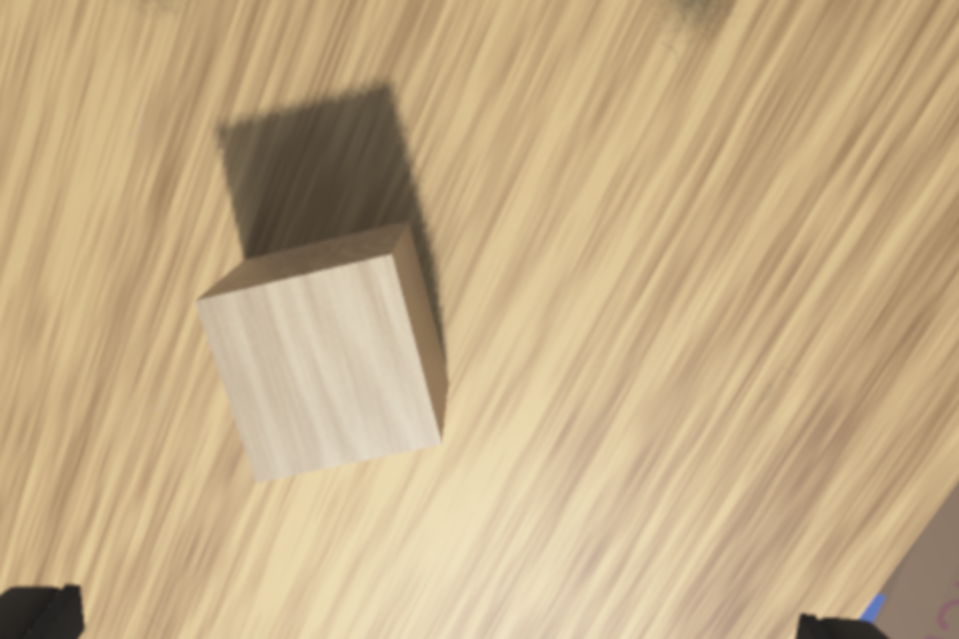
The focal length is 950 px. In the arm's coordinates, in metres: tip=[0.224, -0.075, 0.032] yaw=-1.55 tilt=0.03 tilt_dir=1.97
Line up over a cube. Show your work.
Cube: at (328, 352)
Spot straight below the gripper: (460, 372)
Gap right in the image ≈ -0.022 m
Gap up in the image ≈ 0.014 m
Image right, in the arm's axes = (cos(yaw), sin(yaw)) = (cos(-1.55), sin(-1.55)) = (0.021, -1.000)
Image up, in the arm's axes = (-sin(yaw), cos(yaw)) = (1.000, 0.021)
Move = gap right · image right + gap up · image up = -0.022 · (0.021, -1.000) + 0.014 · (1.000, 0.021) = (0.014, 0.022) m
Goal = tip + move = (0.224, -0.075) + (0.014, 0.022) = (0.238, -0.053) m
Distance to move = √(0.014² + 0.022²) = 0.026 m
Lined up before moving (within 0.02 m)? 0.026 ≥ 0.02, so no
